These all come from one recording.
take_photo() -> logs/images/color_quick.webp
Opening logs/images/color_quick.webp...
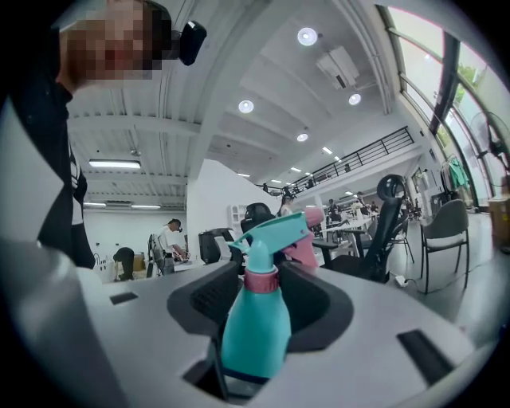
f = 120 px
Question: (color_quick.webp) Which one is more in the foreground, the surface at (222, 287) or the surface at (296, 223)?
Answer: The surface at (222, 287) is the nearer one.

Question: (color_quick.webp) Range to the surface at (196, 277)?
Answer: 6.3 centimeters, roughly.

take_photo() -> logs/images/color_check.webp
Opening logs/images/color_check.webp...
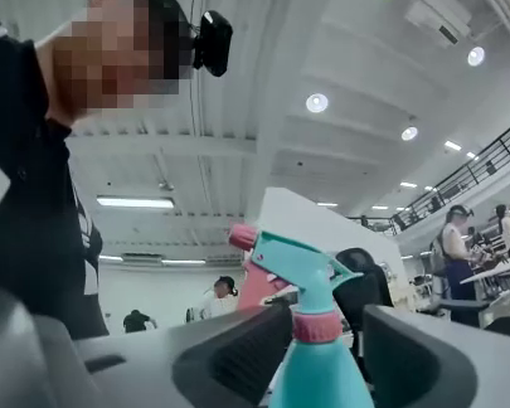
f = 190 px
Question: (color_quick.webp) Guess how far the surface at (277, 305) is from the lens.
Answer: Approximately 8.9 centimeters.

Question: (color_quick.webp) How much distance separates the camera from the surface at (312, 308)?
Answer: Somewhere near 5.8 centimeters.

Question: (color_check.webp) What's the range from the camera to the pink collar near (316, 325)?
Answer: Roughly 9.3 centimeters from the viewpoint.

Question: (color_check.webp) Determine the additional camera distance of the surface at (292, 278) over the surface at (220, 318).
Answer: Roughly 2.1 centimeters.

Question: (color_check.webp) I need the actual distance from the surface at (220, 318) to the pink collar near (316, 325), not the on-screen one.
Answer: The distance is about 5.4 centimeters.

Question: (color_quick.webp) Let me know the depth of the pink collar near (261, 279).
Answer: Around 8.3 centimeters.

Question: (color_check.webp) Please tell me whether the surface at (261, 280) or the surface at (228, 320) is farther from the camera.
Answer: The surface at (261, 280), it's more distant.

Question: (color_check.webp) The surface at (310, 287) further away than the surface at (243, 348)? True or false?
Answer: true

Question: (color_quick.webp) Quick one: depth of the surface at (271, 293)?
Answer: Around 8.9 centimeters.

